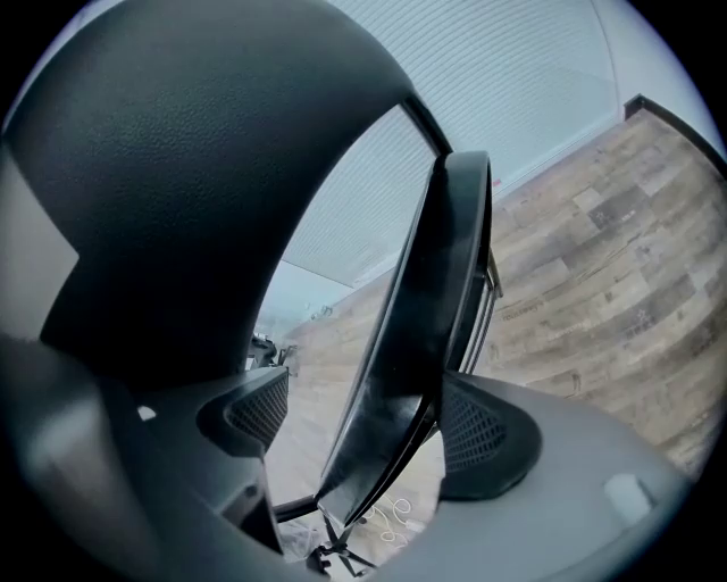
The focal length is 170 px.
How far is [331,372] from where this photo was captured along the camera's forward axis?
1.512 m

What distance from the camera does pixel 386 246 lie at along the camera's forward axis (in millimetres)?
1080

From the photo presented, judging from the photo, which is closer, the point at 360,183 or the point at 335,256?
the point at 360,183

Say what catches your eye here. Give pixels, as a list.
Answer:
- wider chair panel [437,297]

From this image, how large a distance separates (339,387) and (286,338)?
179.8 centimetres

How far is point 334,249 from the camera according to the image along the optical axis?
1.111 metres

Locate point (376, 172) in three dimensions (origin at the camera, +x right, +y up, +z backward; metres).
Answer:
(0.065, 0.519, -0.670)

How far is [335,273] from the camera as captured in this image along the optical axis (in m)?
1.341

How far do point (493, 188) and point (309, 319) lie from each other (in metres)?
2.258

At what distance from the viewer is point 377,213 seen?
86.5 centimetres

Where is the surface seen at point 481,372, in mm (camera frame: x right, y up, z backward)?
(500, -346, -593)

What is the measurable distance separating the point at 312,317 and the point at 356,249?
133.1 centimetres

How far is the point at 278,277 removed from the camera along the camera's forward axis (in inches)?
55.12

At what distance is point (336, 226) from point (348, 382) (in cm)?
117.1

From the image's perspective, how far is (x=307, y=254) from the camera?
45.31 inches

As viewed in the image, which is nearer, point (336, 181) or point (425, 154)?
point (425, 154)

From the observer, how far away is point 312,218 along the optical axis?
89.4cm

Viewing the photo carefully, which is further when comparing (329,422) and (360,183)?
(329,422)
